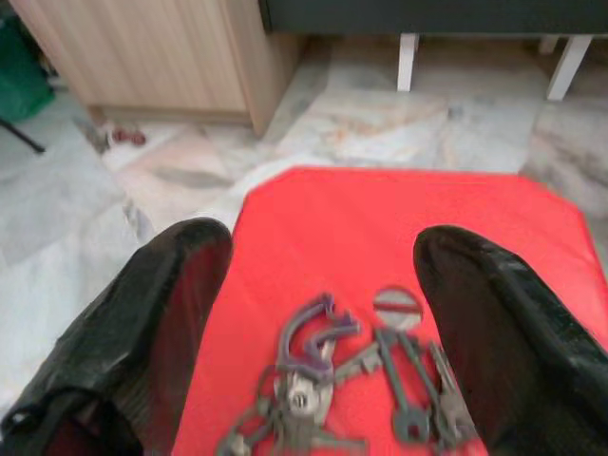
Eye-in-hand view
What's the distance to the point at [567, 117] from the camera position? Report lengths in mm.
950 mm
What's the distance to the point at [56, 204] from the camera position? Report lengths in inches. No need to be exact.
39 in
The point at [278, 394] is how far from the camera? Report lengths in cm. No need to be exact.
20 cm
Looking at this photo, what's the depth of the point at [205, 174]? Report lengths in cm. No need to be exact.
99 cm
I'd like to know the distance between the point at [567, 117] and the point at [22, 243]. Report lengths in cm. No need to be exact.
138 cm
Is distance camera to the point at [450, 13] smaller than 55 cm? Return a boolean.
False
